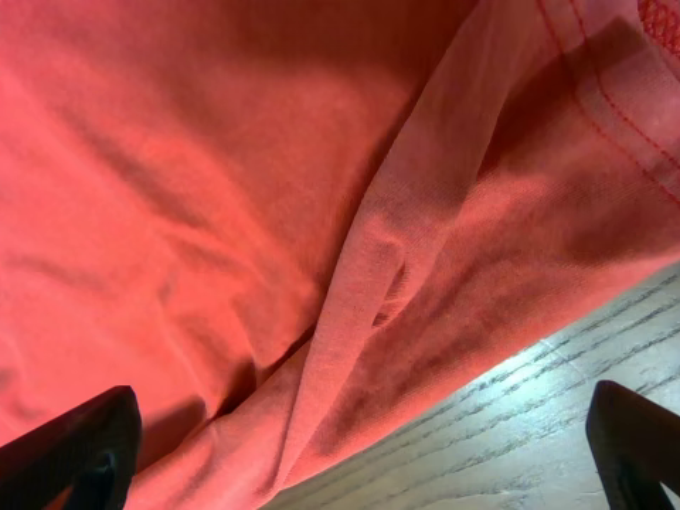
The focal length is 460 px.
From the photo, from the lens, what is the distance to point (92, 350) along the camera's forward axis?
208 mm

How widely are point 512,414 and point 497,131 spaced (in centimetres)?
9.9

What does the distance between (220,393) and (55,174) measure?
108 millimetres

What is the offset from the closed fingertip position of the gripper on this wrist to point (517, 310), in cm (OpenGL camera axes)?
(5.2, 1.7, -4.8)

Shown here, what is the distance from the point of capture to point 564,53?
4.67 inches

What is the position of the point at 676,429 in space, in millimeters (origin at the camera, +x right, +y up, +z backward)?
(53, -27, -69)

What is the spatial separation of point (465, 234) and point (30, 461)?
11.8cm

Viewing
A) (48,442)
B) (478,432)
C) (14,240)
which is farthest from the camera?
(14,240)

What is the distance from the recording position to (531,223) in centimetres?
13.5

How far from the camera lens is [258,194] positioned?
159mm

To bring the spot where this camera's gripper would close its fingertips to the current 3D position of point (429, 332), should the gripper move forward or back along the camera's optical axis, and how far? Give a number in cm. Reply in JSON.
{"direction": "forward", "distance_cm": 6.3}

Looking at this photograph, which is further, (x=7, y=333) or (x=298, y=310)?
(x=7, y=333)

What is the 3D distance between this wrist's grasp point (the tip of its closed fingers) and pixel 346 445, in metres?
0.092

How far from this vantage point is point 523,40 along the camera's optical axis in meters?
0.120

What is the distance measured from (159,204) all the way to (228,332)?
5.5 centimetres

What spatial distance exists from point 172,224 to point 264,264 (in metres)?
0.038

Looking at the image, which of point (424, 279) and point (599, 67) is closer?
point (599, 67)

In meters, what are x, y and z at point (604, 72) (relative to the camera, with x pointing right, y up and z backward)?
(0.069, 0.048, -0.116)

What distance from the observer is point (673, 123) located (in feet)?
0.377

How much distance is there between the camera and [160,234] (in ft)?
0.580

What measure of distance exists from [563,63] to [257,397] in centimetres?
15.5

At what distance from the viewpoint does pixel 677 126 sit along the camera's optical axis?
4.52 inches

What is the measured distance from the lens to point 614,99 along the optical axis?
11.7cm

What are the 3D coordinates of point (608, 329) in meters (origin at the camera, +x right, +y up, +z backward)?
(0.085, -0.024, -0.141)

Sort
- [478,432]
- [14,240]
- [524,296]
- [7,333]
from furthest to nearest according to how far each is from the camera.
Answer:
[7,333], [14,240], [478,432], [524,296]

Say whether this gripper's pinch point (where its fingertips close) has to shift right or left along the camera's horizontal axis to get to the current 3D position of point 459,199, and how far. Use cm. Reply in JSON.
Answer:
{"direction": "right", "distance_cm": 3.1}
